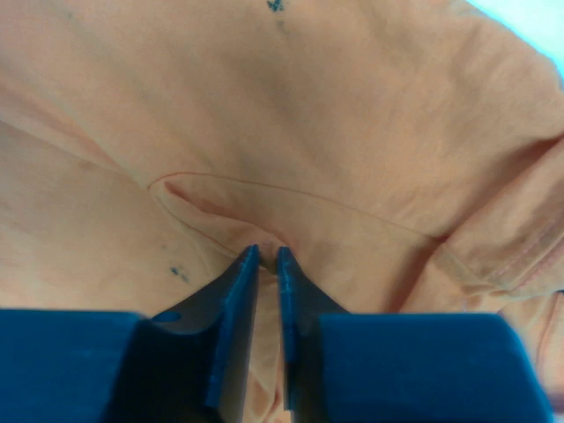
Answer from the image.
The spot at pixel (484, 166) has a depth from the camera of 5.5 in.
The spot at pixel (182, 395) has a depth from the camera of 1.9 in.
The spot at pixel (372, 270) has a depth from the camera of 6.6 in.
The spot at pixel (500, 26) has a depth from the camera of 4.7 in.
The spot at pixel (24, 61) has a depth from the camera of 5.3 in.
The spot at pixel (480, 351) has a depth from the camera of 1.3 in.
